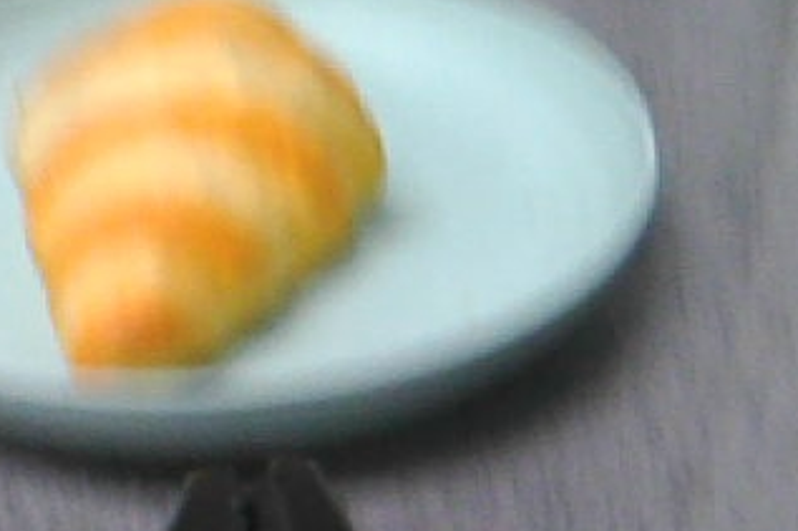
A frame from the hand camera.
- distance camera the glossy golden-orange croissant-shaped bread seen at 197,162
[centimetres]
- 24.5 cm.
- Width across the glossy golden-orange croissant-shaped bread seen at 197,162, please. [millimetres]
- 77 mm.
